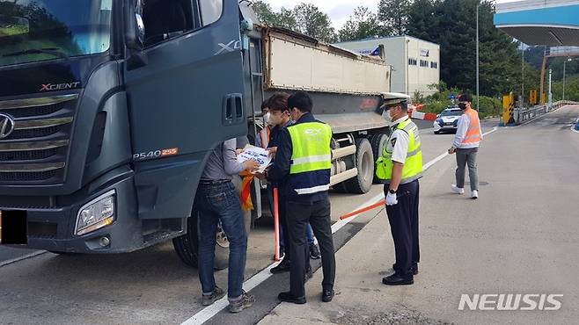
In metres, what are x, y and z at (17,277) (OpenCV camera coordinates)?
(-2.76, 1.16, 5.51)

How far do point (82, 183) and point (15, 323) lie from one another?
1.28m

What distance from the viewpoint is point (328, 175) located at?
4656 mm

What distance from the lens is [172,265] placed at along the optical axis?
5.77 meters

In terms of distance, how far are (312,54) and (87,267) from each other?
13.6ft

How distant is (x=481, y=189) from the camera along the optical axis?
1040cm

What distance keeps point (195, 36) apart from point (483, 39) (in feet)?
216

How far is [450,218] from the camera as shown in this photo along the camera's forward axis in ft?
26.0

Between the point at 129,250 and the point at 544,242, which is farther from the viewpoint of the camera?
the point at 544,242

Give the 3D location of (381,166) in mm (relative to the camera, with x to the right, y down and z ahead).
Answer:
(877, 38, 5180)

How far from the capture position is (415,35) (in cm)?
6988

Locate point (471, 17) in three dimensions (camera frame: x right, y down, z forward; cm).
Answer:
(2144, -1719, 6412)

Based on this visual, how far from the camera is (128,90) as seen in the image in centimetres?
426

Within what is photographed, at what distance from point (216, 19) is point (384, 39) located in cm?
4968

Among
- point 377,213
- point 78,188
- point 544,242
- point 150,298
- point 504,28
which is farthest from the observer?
point 504,28

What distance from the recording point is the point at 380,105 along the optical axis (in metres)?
11.4

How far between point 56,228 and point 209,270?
1264 millimetres

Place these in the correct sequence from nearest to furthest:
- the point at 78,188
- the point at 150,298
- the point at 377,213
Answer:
the point at 78,188 < the point at 150,298 < the point at 377,213

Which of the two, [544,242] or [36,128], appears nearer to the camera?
[36,128]

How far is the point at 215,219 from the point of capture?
459 cm

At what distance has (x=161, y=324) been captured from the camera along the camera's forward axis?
13.9ft

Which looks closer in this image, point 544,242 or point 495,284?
point 495,284

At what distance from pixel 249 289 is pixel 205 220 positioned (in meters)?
0.88
